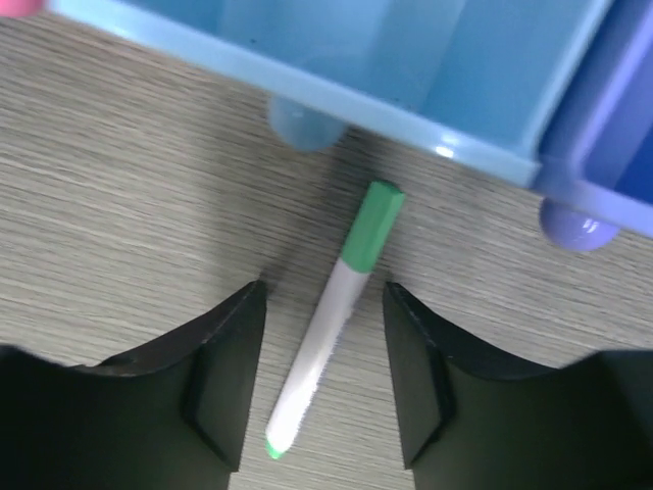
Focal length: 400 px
**Question:** How wide should I open the fingers to get around the green-tipped white pen seen at (384, 199)?
**Answer:** 1.2 centimeters

**Question:** Camera-to-green-tipped white pen seen at (384, 199) range?
(A) 13.3 centimeters
(B) 8.6 centimeters
**Answer:** (A)

